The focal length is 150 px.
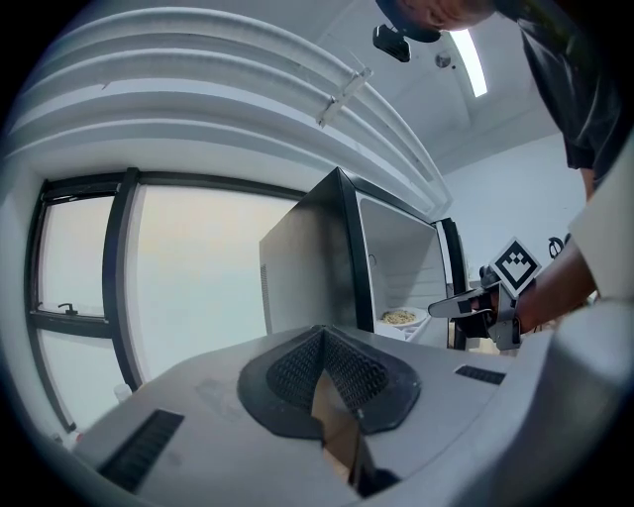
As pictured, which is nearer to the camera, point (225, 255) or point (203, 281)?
point (203, 281)

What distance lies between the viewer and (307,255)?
7.54 inches

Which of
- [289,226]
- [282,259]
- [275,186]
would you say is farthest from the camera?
[275,186]

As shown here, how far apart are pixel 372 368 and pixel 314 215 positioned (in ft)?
0.525

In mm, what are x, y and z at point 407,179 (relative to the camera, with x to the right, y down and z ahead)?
(993, -829, 1443)

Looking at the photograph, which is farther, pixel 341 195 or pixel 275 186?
pixel 275 186

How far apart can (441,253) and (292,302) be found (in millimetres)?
425

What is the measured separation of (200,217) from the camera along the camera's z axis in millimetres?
743

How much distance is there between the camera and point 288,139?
828mm

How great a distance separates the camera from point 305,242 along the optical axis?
196 mm

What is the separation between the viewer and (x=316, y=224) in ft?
0.575

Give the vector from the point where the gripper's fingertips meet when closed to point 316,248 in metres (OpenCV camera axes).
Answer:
(-0.011, -0.060, 0.065)

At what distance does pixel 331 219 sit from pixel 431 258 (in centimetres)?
39.2

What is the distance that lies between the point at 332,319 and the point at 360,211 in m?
0.119

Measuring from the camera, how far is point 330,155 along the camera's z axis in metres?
1.030

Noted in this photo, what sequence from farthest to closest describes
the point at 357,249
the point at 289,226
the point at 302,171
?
the point at 302,171 → the point at 289,226 → the point at 357,249

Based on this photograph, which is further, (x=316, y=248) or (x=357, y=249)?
(x=316, y=248)

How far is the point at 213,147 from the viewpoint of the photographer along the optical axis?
0.571 meters

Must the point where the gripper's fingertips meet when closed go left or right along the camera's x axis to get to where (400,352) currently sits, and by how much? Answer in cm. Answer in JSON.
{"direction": "right", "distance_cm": 3.5}

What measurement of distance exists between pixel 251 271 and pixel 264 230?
29.2 centimetres

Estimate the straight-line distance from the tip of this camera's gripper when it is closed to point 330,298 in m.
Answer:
0.044

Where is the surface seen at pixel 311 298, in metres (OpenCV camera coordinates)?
(-0.010, 0.057, 0.184)

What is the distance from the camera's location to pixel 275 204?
1048 mm

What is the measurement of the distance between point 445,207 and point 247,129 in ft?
9.709

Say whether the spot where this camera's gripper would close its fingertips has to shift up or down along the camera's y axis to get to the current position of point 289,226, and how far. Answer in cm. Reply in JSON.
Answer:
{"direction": "up", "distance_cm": 9.8}

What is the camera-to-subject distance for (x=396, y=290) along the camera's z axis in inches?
18.26

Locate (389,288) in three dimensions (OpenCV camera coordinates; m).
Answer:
(0.245, 0.123, 0.485)
